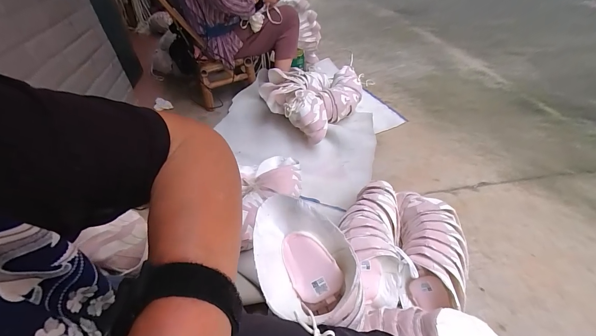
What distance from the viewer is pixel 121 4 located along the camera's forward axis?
2261 millimetres

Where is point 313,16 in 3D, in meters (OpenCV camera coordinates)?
(0.077, -0.741, 1.356)

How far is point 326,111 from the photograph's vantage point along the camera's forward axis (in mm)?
1242

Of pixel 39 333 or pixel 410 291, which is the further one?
pixel 410 291

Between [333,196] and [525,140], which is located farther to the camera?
[525,140]

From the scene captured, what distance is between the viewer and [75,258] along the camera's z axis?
0.599 ft

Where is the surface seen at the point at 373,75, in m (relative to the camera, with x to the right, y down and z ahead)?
(0.496, -0.613, 1.828)

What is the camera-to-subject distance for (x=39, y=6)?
767 mm

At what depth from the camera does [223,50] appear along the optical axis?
1248mm

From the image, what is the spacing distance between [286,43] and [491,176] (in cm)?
106.2

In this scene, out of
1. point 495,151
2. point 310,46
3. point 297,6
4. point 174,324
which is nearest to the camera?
point 174,324

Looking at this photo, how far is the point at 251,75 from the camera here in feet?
4.709

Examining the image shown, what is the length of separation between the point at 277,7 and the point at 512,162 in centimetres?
121.3

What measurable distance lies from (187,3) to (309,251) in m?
1.152

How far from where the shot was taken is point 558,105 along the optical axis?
1.686 metres

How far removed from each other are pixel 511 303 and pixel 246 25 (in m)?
1.375

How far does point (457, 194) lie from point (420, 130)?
1.318ft

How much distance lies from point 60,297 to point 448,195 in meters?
1.080

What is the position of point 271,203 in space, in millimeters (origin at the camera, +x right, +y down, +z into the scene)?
(-46, 61, 476)

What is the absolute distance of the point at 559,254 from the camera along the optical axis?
0.831 meters

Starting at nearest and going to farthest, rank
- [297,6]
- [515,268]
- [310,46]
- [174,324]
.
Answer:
[174,324] → [515,268] → [297,6] → [310,46]

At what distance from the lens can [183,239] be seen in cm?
17.0

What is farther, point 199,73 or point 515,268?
point 199,73
